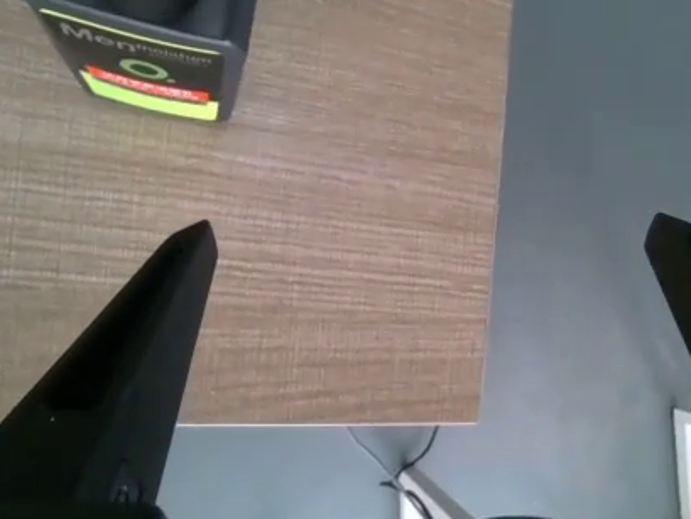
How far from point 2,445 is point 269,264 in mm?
197

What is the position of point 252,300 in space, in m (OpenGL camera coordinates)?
(-0.043, -0.019, -0.265)

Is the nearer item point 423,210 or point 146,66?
point 146,66

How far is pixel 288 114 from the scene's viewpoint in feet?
0.89

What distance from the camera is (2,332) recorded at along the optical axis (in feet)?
0.78

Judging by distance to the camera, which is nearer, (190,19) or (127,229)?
(190,19)

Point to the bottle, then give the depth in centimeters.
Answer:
(144,38), 17.1 centimeters

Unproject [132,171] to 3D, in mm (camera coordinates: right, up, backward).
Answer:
(-93, 39, -251)

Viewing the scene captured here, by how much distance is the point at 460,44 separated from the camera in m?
0.30

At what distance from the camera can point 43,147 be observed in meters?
0.24

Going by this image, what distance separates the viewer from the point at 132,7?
0.16 metres

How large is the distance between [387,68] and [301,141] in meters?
0.06

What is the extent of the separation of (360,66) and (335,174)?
0.189 feet

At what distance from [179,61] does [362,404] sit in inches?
6.98

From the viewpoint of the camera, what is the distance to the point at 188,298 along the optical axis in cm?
10.9

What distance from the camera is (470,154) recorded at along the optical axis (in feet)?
0.97

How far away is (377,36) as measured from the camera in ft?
0.93

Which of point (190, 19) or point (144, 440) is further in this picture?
point (190, 19)
